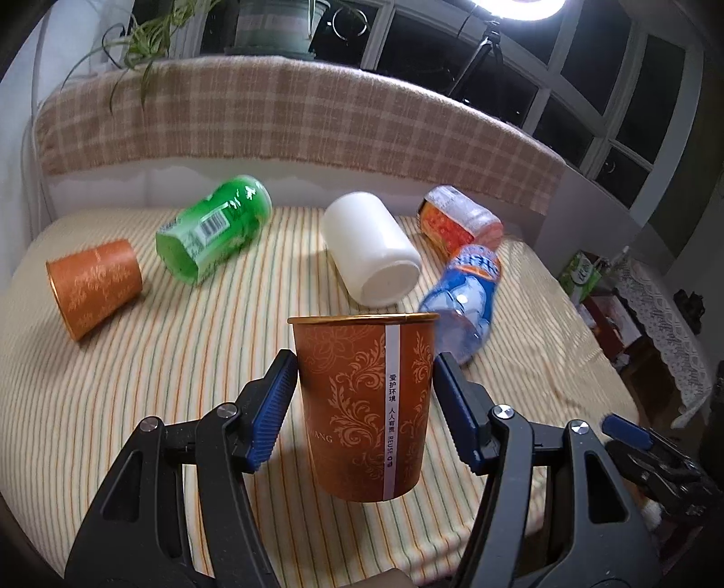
In this photo, of the spot at pixel x=150, y=395 and the spot at pixel x=467, y=399, the more distant one is the spot at pixel x=150, y=395.
Seen from the camera, the spot at pixel x=334, y=404 lies at a depth of 3.8 inches.
Straight-line distance, the spot at pixel x=226, y=231 to the spot at pixel x=453, y=494: 11.2 inches.
The front-to-back separation from the spot at pixel x=453, y=494 back to the spot at pixel x=427, y=86 is 30.3 inches.
The estimated depth of the spot at pixel x=226, y=231 from the camera is 8.9 inches.
The estimated distance from the spot at pixel x=236, y=179 to the spot at pixel x=467, y=399 is 11.0 inches.
The distance separating the spot at pixel x=427, y=86 and the spot at pixel x=150, y=395 is roughly 50.2 inches.
